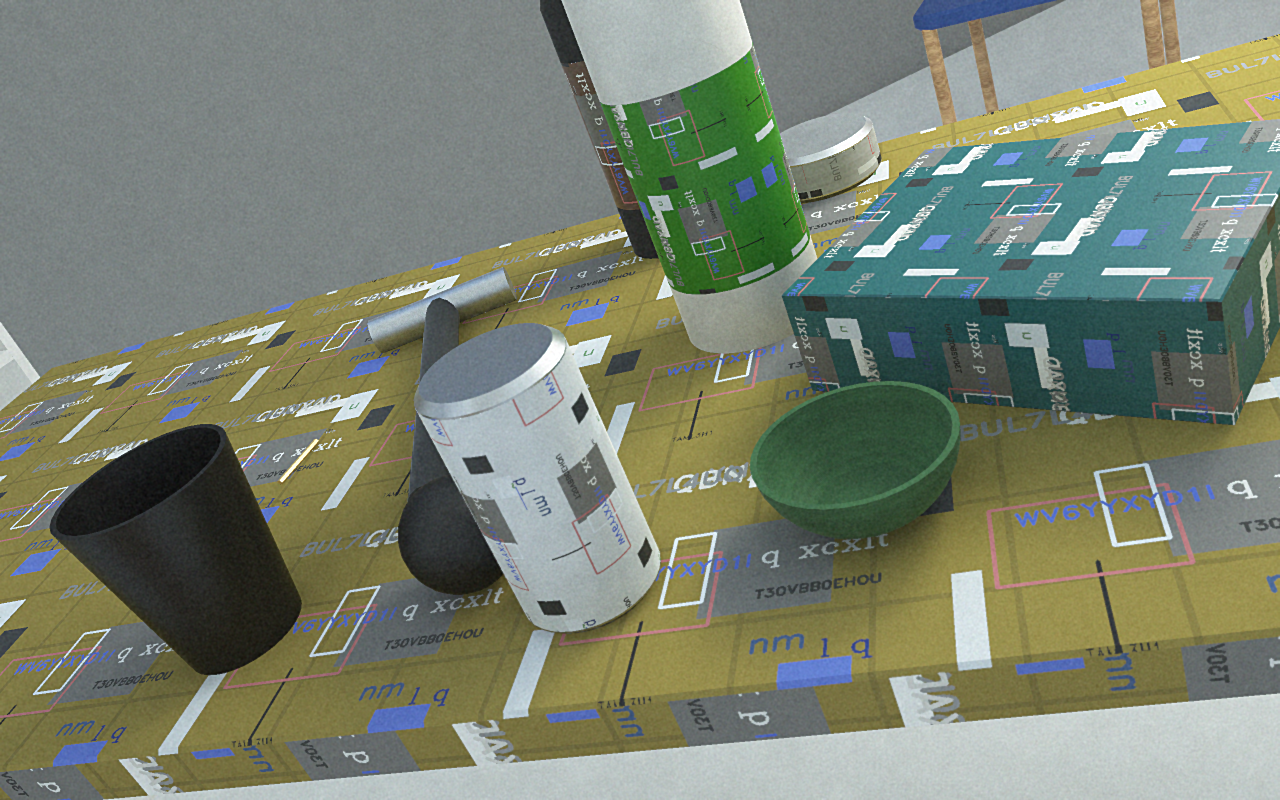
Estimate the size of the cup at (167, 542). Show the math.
Actual span ~ 12.3 cm
Opposite edges: (123, 454), (232, 670)
Apparent span = sqrt((232 - 123)**2 + (670 - 454)**2) = 242 px
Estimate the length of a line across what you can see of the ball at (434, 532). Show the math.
Actual span ~ 5.2 cm
Opposite edges: (414, 493), (467, 593)
Apparent span = sqrt((467 - 414)**2 + (593 - 493)**2) = 113 px
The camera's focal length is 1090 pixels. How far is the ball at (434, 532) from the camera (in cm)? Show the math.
Depth = focal length * actual span / apparent span = 1090 * 5.2 / 113 = 50.2 cm
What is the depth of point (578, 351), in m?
0.71
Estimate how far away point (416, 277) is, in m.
0.96
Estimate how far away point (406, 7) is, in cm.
276.5
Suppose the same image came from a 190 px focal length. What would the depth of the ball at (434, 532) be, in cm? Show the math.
Depth = focal length * actual span / apparent span = 190 * 5.2 / 113 = 8.7 cm
